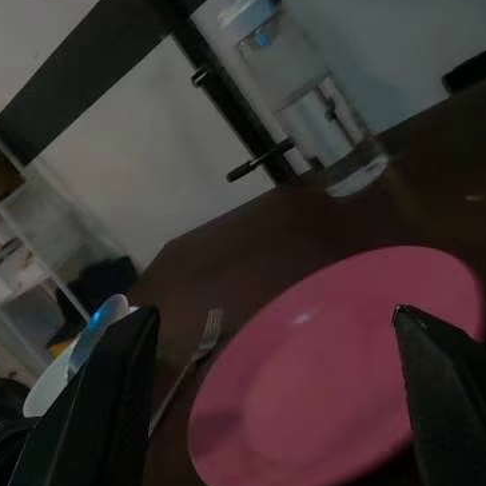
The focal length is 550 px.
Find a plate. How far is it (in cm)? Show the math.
Position in the image: (299, 411)
Edges: (198, 474), (474, 277)
Apparent size = √((474 − 198)² + (474 − 277)²) = 339 px
Actual size ≈ 18.8 cm
Distance = focal length × actual size ÷ apparent size = 550 × 18.8 ÷ 339 = 30.5 cm
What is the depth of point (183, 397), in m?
0.438
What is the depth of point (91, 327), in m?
0.578
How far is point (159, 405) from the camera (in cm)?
45.3
